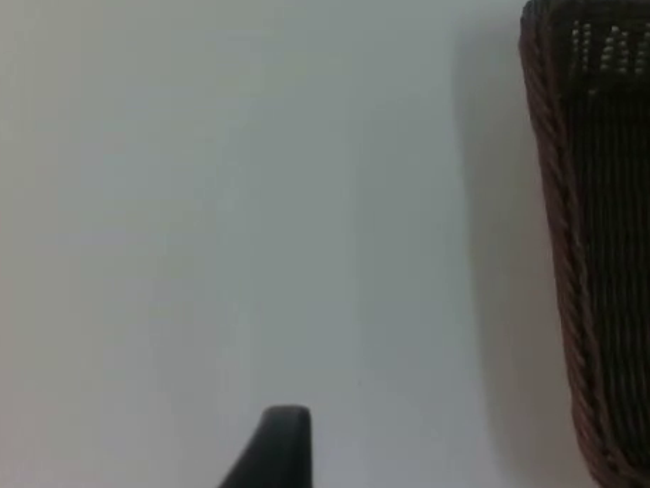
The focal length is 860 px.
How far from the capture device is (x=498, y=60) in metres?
0.550

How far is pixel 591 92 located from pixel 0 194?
1.139ft

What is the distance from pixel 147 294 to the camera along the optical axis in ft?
1.484

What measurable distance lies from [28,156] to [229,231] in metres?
0.118

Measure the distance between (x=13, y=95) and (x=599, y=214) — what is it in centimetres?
34.2

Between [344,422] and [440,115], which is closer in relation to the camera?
[344,422]

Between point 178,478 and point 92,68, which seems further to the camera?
point 92,68

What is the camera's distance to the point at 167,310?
450 mm

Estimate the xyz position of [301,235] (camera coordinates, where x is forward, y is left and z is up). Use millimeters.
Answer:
(478, 13, 5)

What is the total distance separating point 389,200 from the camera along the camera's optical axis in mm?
494

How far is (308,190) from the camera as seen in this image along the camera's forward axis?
492 millimetres

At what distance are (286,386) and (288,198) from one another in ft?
0.359

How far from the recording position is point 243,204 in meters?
0.483

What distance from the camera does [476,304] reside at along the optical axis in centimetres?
47.1

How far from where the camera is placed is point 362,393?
0.441 meters

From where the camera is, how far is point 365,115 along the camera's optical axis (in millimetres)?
519

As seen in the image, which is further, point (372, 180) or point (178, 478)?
point (372, 180)

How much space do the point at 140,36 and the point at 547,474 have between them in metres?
0.341

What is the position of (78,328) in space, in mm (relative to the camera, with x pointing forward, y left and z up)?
(440, 124, -43)

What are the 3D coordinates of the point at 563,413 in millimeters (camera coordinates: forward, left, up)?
(448, -122, -87)

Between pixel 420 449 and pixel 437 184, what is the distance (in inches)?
6.08
